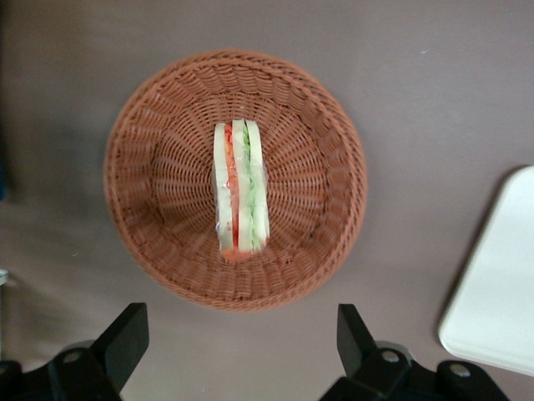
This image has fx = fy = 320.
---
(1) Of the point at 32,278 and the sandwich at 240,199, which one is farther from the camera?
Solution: The point at 32,278
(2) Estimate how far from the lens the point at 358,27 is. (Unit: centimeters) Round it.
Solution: About 35 cm
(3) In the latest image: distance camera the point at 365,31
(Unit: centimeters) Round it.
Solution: About 35 cm
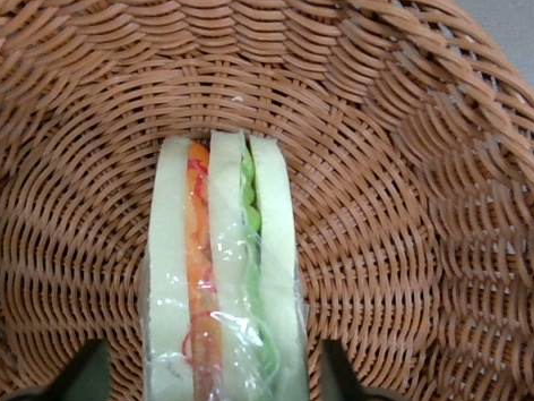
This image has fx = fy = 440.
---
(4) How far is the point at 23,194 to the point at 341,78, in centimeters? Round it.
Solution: About 15 cm
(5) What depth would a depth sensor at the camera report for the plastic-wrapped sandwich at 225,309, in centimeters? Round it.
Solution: About 13 cm
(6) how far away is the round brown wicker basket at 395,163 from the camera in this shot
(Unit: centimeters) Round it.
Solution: About 19 cm
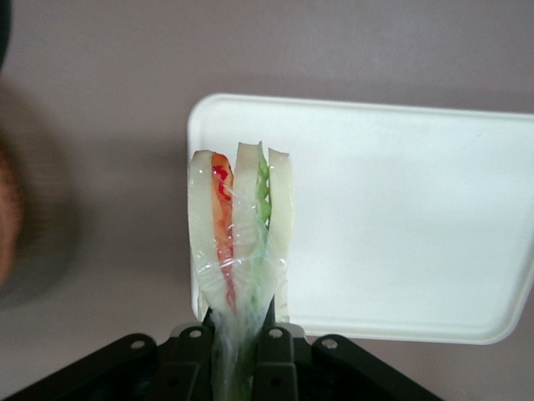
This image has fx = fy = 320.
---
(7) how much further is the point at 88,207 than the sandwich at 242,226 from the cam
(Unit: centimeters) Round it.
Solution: About 21 cm
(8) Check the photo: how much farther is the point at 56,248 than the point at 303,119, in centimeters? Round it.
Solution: About 5 cm
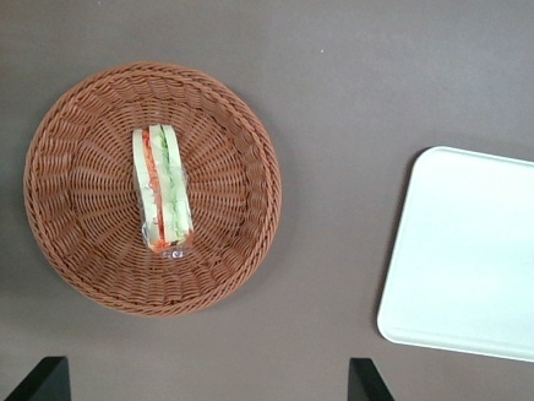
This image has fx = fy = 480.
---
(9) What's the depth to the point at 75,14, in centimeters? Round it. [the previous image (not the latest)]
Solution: About 29 cm
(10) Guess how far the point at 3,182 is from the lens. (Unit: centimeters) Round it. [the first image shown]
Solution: About 43 cm
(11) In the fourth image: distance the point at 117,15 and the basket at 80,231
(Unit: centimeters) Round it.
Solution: About 26 cm
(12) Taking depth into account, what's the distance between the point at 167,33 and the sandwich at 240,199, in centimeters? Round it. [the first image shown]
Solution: About 22 cm
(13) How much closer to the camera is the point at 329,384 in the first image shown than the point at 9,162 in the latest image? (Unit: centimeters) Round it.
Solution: 10 cm
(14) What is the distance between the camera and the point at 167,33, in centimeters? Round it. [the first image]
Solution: About 37 cm
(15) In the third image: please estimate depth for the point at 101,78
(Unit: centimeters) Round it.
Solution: About 31 cm
